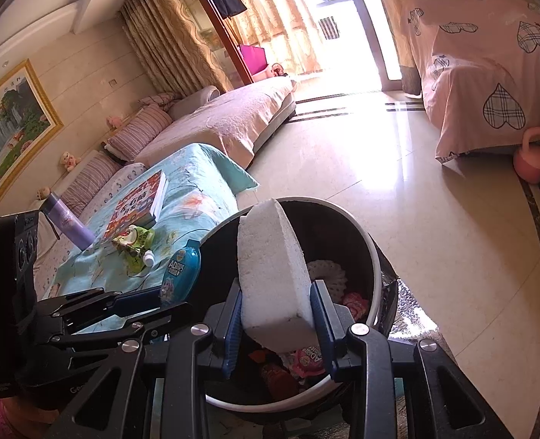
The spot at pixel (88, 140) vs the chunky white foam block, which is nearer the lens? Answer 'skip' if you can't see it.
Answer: The chunky white foam block.
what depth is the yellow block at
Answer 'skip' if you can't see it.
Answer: skip
